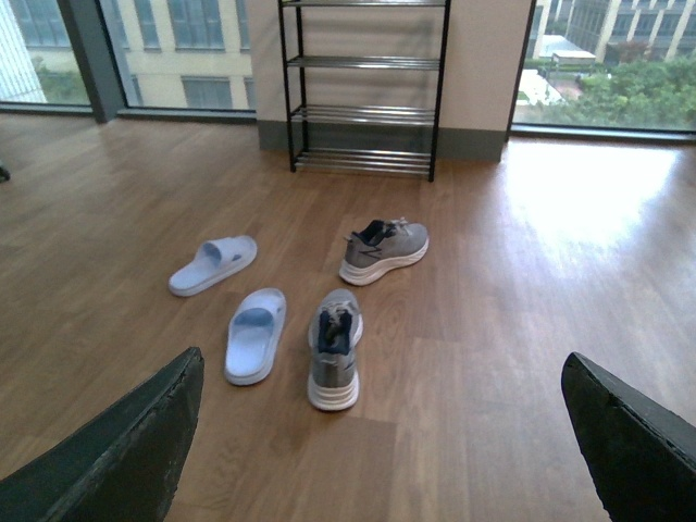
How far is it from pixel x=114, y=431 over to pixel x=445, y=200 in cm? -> About 134 centimetres.
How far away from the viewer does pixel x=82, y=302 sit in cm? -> About 93 centimetres.
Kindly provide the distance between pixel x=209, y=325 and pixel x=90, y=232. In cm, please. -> About 59 centimetres.
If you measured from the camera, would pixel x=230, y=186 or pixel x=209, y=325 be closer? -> Pixel x=209, y=325.
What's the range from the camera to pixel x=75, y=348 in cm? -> About 81 centimetres.
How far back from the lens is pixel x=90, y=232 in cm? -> About 119 centimetres.
